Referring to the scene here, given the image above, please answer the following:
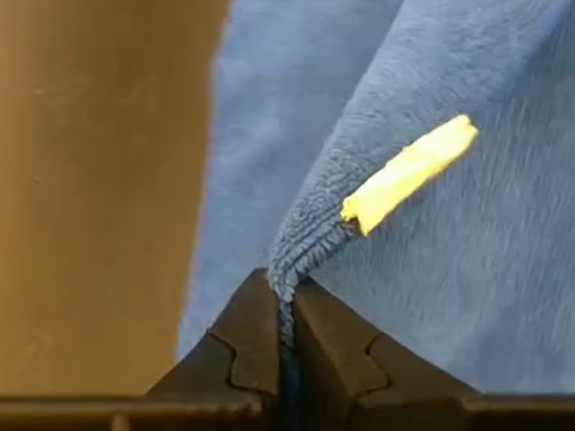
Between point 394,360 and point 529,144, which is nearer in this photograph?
point 394,360

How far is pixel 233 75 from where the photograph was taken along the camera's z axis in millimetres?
204

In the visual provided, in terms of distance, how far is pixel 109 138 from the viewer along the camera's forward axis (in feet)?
0.71

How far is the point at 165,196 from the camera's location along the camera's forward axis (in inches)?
8.13

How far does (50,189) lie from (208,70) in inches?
3.63

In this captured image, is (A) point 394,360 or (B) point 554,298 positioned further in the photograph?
(B) point 554,298

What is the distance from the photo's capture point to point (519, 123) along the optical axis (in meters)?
0.17

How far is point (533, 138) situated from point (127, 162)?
0.511 feet

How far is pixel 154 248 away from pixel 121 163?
0.04 meters

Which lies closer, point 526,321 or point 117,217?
point 526,321

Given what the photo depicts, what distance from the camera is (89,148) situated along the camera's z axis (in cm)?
21.9

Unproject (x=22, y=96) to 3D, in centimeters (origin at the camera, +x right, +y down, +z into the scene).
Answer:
(-13.1, -5.9, 23.4)

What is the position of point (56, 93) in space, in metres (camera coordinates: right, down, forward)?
(-0.111, -0.058, 0.229)

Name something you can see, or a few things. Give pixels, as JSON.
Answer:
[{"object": "small yellow tag", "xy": [406, 171]}]

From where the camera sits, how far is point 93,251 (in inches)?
8.35

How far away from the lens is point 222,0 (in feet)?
0.69

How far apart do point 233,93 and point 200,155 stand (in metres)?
0.03

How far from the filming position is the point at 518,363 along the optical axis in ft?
0.55
